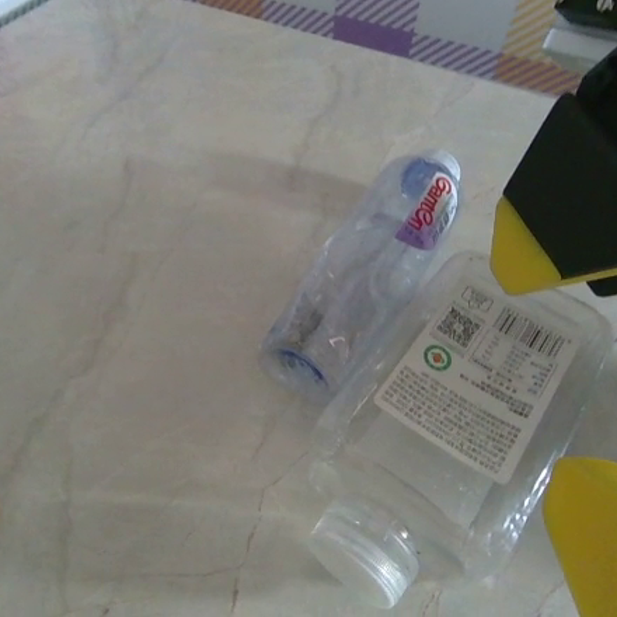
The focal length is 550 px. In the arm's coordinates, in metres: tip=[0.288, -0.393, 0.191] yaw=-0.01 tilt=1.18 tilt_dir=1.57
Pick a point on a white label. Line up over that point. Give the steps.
White label: at (473, 384)
Going straight down, the gripper lands: below the image
Offset right in the image ≈ 0.088 m
Offset up in the image ≈ 0.089 m
Image right, in the arm's axes = (cos(yaw), sin(yaw)) = (cos(-0.01), sin(-0.01)) = (1.000, -0.010)
Image up, in the arm's axes = (-sin(yaw), cos(yaw)) = (0.010, 1.000)
Move = offset right * image right + offset up * image up = 0.088 * (1.000, -0.010) + 0.089 * (0.010, 1.000) = (0.089, 0.088) m
Target = tip + move = (0.288, -0.393) + (0.089, 0.088) = (0.377, -0.305) m
Distance to move = sqrt(0.089^2 + 0.088^2) = 0.125 m
Lined up already (within 0.02 m)? 0.125 >= 0.02, so no
